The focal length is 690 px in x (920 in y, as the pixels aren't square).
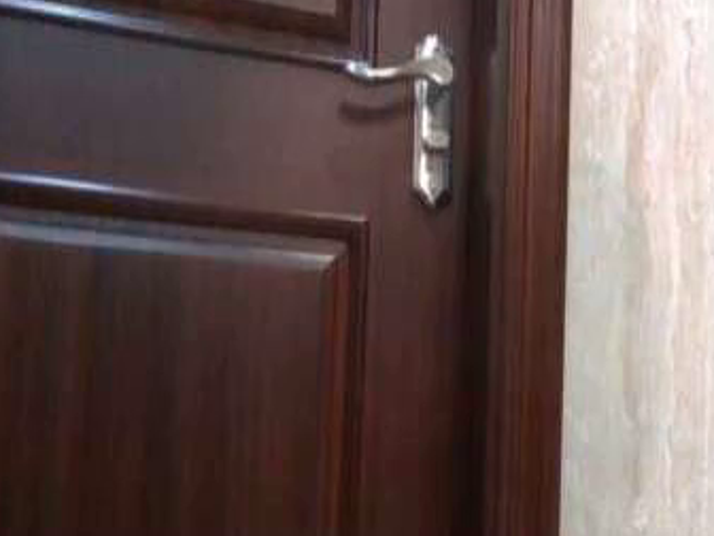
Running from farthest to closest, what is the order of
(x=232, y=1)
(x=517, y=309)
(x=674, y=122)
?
(x=232, y=1)
(x=674, y=122)
(x=517, y=309)

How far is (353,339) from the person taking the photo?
30.28 inches

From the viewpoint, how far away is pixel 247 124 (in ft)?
2.574

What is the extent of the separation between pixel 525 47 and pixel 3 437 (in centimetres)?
59.6

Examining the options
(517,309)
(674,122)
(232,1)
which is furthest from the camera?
(232,1)

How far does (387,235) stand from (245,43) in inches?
8.49

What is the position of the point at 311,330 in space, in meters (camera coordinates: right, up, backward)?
(-0.046, -0.052, -0.766)

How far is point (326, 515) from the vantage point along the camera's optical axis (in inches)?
29.31

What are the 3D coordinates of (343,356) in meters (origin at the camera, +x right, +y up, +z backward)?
(-0.012, -0.073, -0.765)

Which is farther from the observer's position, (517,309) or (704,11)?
(704,11)

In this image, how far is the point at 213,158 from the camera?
2.547 ft

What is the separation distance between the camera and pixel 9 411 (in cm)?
72.7

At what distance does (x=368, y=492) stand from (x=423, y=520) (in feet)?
0.217

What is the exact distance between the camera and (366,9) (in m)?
0.816

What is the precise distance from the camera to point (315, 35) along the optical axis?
805mm

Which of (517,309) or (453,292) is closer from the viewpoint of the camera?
(517,309)

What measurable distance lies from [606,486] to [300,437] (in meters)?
0.327

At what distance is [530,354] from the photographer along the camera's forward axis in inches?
26.31

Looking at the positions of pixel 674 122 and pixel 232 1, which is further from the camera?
pixel 232 1

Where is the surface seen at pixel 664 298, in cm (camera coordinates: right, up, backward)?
(33.2, -2.3, -70.7)

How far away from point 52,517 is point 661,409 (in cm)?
62.8

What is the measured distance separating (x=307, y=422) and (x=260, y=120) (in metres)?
0.249

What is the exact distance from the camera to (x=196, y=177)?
77.2 cm
